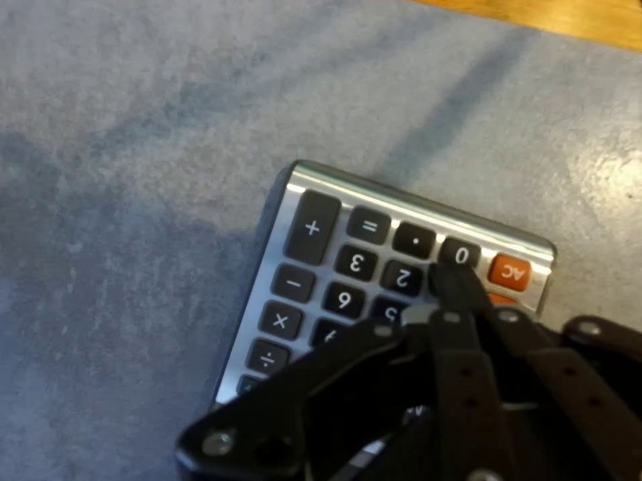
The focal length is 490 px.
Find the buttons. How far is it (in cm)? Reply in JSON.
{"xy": [344, 298], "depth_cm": 17.6}
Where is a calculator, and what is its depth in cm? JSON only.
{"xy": [378, 269], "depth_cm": 17.7}
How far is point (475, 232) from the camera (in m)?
0.18
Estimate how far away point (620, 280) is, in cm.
18.9
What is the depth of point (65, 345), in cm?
19.1
